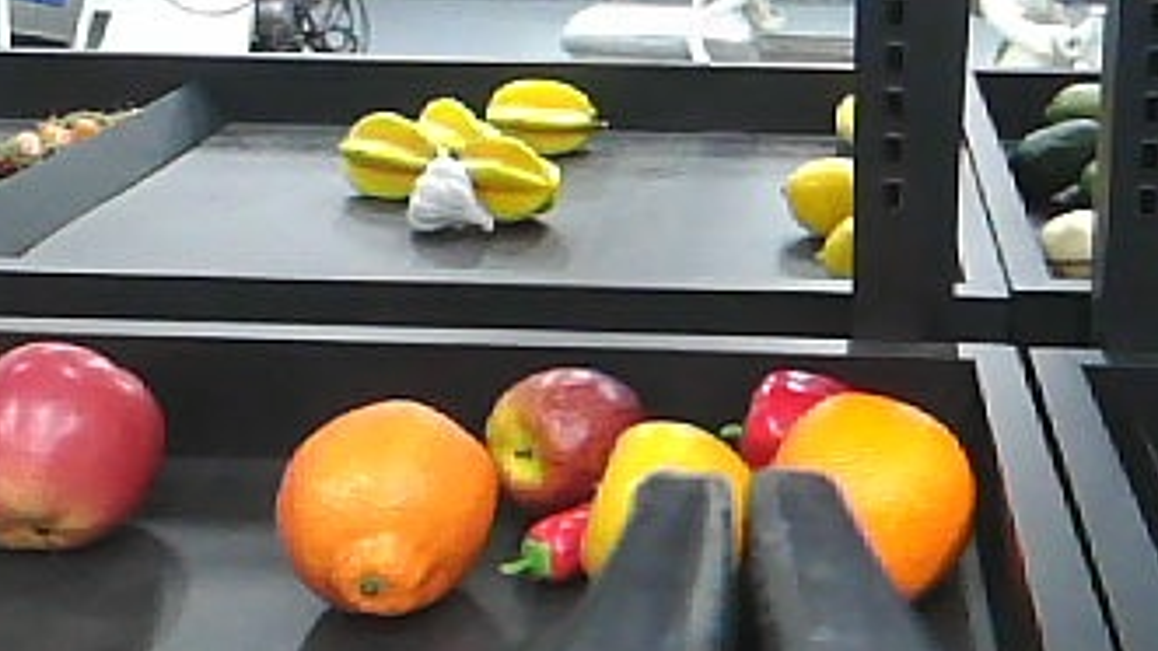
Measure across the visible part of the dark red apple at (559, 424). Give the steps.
True span ~ 7.2 cm
Endpoints: (511, 497), (596, 369)
Apparent span = sqrt((596 - 511)**2 + (497 - 369)**2) = 154 px
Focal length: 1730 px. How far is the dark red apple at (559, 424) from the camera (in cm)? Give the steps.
Depth = focal length * true span / apparent span = 1730 * 7.2 / 154 = 80.9 cm
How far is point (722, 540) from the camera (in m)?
0.104
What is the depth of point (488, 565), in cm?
79.6
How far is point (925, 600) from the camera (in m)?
0.760
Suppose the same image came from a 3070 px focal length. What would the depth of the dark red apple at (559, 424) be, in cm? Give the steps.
Depth = focal length * true span / apparent span = 3070 * 7.2 / 154 = 143.5 cm
